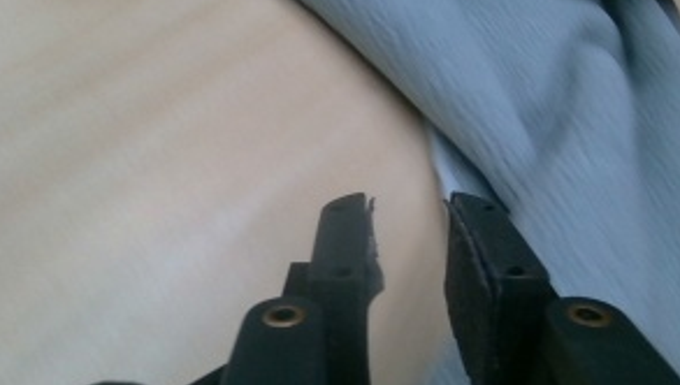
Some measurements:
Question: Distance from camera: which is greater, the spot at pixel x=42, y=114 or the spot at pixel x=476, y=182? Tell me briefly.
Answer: Probably the spot at pixel x=476, y=182.

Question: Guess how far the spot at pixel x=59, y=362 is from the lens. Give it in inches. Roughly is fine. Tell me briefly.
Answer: Looks like 5 in.

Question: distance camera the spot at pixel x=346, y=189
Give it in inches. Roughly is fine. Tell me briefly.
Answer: Maybe 7 in.

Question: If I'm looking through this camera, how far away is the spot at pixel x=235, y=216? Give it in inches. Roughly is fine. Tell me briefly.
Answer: Depth: 6 in.

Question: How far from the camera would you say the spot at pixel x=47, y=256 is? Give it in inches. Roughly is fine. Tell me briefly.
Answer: I'd say 5 in.

